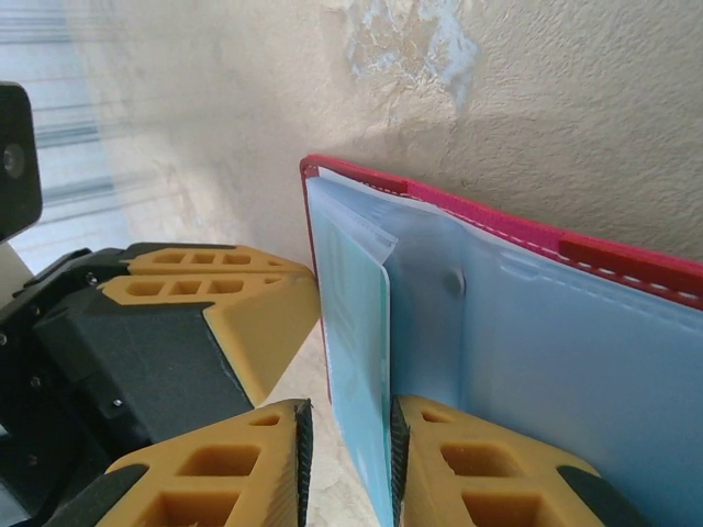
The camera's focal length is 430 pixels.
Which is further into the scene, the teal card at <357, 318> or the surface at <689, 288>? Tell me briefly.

The teal card at <357, 318> is the farther one.

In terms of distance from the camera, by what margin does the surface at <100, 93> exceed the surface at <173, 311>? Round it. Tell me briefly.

Looks like 12 inches.

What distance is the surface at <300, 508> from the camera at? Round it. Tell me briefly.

Depth: 3 inches.

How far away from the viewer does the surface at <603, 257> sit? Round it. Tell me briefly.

Somewhere near 3 inches.

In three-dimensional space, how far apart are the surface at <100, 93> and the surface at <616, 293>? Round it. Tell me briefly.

Roughly 20 inches in a straight line.

